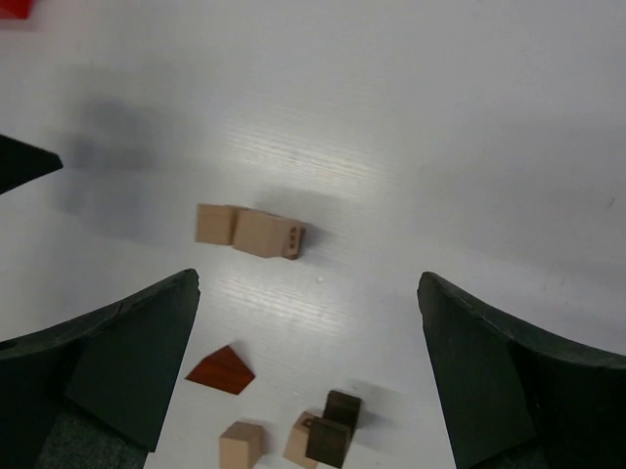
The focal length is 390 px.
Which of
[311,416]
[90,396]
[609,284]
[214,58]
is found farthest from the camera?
[214,58]

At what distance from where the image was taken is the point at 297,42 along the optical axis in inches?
13.64

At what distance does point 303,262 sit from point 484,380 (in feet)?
0.87

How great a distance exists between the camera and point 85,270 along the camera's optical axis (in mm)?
420

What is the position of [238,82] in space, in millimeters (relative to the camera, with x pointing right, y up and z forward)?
(-79, 142, 363)

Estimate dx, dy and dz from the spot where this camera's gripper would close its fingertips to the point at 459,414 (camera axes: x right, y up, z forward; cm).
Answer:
(4.3, -3.2, -4.5)

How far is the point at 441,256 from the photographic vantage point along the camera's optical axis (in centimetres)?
31.6

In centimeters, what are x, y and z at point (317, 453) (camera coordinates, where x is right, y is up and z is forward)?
(-0.3, -16.7, 28.8)

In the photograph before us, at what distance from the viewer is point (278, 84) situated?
1.157ft

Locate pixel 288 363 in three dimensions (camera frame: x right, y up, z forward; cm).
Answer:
(-3.1, -12.2, 35.6)

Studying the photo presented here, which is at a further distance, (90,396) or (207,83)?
(207,83)

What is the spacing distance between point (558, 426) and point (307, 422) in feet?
1.02

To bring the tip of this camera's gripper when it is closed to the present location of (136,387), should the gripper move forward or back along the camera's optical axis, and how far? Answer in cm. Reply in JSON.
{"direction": "back", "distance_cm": 4.7}

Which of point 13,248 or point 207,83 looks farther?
point 13,248

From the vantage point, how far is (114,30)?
402 mm

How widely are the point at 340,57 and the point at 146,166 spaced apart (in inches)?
8.78

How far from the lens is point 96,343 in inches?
3.32

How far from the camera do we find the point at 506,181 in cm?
30.1

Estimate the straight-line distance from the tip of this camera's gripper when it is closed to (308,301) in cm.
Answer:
20.4

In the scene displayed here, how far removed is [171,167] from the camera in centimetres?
38.6

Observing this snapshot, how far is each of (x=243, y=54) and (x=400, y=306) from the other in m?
0.27

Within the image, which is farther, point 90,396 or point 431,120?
point 431,120

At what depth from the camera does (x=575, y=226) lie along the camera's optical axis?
288 millimetres

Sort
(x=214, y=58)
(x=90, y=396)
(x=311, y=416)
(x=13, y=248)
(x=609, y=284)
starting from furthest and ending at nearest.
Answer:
(x=13, y=248) → (x=214, y=58) → (x=311, y=416) → (x=609, y=284) → (x=90, y=396)

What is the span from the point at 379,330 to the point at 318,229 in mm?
103

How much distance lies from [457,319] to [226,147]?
1.018 ft

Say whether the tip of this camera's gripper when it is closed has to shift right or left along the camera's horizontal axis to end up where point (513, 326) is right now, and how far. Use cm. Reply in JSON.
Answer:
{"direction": "right", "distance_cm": 5.1}
